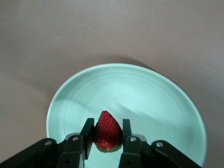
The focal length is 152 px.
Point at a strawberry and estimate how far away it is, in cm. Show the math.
Pixel: (107, 131)
Edge pixels: (106, 152), (110, 114)
Apparent size = sqrt((110 - 106)^2 + (152 - 114)^2) = 38 px
Real size ≈ 3.4 cm
Depth = focal length * real size / apparent size = 152 * 3.4 / 38 = 13.6 cm
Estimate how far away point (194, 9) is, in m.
0.163
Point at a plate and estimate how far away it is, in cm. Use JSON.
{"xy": [69, 94], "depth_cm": 19.4}
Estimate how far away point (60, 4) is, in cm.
18.5
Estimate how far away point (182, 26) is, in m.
0.169
